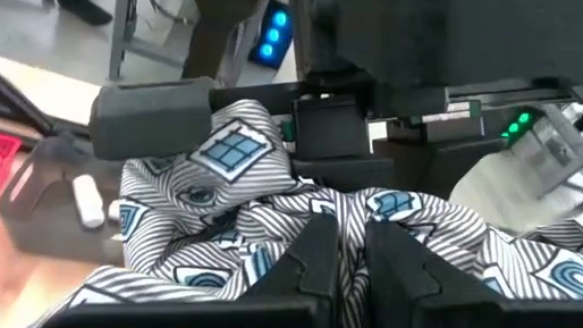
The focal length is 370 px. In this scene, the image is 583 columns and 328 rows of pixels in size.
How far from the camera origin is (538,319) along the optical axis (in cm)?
3.2

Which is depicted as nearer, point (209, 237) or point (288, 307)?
point (288, 307)

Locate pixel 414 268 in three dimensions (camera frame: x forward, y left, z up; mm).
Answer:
(67, -23, -19)

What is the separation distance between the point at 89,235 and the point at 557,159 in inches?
133.39

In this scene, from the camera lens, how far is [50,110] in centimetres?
63.1

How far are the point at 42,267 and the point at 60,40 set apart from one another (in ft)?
5.865

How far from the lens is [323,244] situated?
7.9cm

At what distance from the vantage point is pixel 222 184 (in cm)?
11.5

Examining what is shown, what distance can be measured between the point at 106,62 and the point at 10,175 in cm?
156.5

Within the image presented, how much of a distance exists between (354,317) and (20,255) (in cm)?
53.0

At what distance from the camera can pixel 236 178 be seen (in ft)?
0.379

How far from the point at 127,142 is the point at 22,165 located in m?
0.509

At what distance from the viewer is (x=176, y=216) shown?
0.395ft

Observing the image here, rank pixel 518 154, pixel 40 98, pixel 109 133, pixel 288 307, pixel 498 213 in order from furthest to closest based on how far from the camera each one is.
pixel 518 154, pixel 498 213, pixel 40 98, pixel 109 133, pixel 288 307

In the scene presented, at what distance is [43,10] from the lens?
1.967m

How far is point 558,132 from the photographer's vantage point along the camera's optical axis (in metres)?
2.789

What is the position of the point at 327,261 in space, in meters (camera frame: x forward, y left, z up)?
(0.071, -0.007, -0.019)

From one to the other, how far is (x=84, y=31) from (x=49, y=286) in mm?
1911

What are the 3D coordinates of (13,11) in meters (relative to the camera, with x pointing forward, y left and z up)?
(1.879, 1.356, 0.743)

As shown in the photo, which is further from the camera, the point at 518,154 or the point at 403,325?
the point at 518,154

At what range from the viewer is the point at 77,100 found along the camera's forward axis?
66.3 centimetres

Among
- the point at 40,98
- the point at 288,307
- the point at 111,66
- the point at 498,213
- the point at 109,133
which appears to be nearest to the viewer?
the point at 288,307
